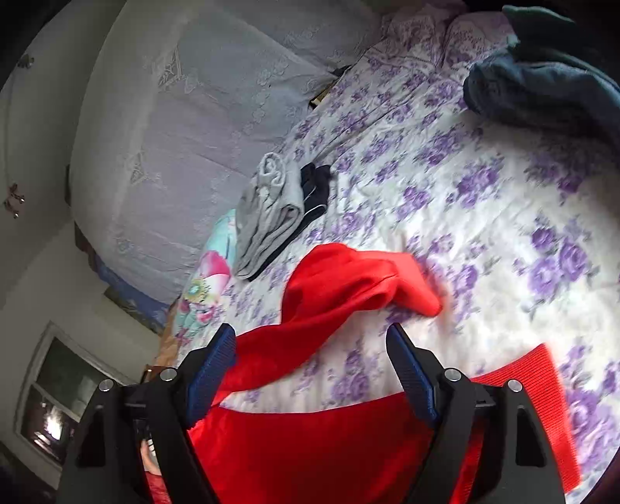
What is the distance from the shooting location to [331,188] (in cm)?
43.5

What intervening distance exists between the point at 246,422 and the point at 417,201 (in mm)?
298

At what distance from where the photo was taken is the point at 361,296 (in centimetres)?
14.2

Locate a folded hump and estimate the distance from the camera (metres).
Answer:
(349,279), 0.148 metres

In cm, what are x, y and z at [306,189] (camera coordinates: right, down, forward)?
(-1.1, -14.9, 45.7)

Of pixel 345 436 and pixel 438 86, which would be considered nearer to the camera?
pixel 345 436

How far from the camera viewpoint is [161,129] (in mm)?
648

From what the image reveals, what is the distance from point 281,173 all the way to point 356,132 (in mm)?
182

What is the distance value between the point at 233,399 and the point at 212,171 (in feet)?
2.507

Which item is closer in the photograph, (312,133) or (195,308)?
(312,133)

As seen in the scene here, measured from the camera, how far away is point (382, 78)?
39.9 centimetres

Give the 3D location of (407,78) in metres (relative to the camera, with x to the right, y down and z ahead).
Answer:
(0.193, -0.372, 0.342)

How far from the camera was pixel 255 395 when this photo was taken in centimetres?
25.1

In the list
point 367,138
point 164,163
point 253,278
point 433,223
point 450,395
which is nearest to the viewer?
point 450,395

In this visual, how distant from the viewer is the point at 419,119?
0.288 metres

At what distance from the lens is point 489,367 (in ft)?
0.283

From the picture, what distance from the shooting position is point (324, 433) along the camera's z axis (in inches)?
5.71

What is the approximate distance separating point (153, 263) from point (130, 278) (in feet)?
0.896
